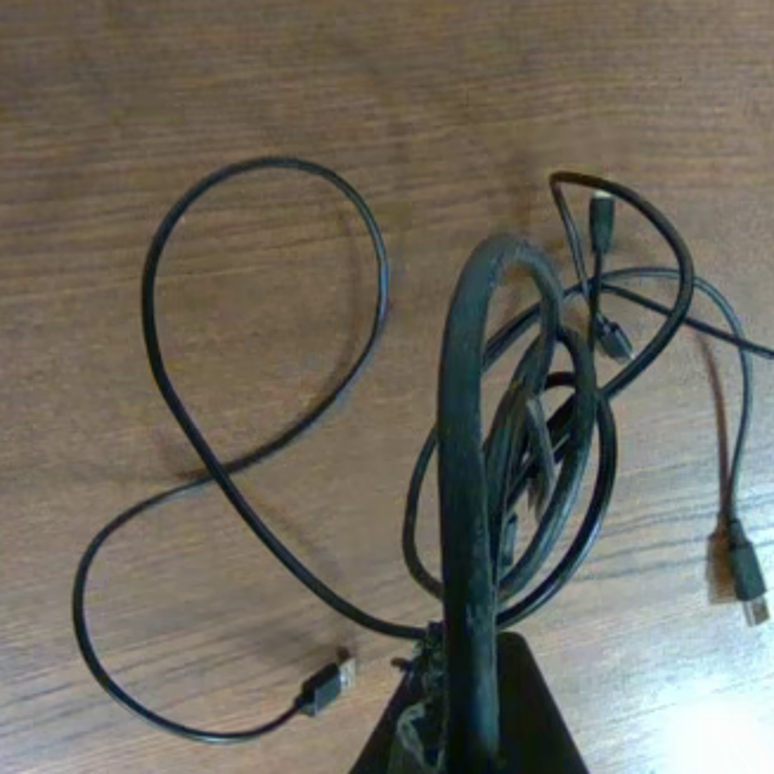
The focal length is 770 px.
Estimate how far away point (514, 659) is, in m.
0.084
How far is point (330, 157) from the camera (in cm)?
29.5
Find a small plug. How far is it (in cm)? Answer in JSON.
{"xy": [332, 680], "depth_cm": 31.7}
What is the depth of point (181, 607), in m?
0.303
